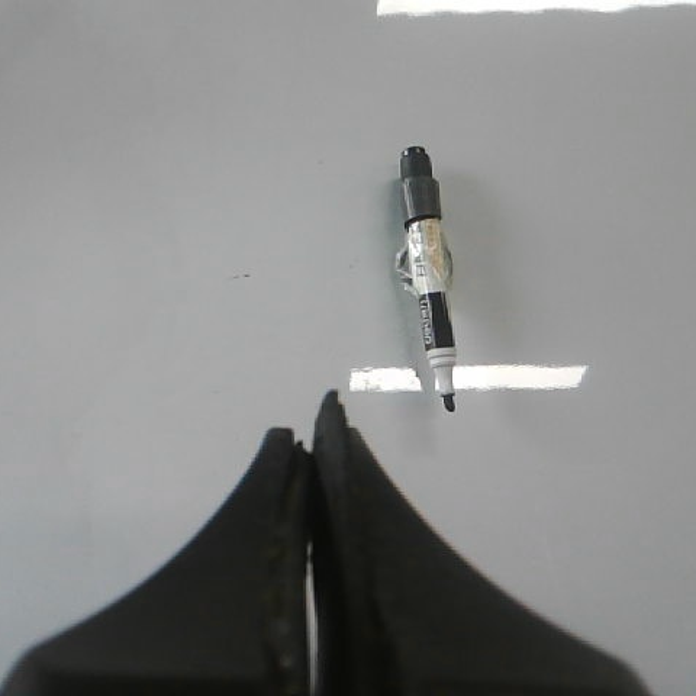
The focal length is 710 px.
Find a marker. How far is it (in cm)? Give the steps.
Location: (425, 267)
Opposite edges: (405, 149), (448, 411)
Size in pixels = sqrt((448 - 405)^2 + (411 - 149)^2) = 266 px
True size ≈ 13.6 cm
Depth = focal length * true size / size in pixels = 710 * 13.6 / 266 = 36.3 cm
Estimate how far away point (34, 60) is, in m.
0.398
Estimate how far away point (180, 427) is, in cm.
36.4
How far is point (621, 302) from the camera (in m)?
0.378
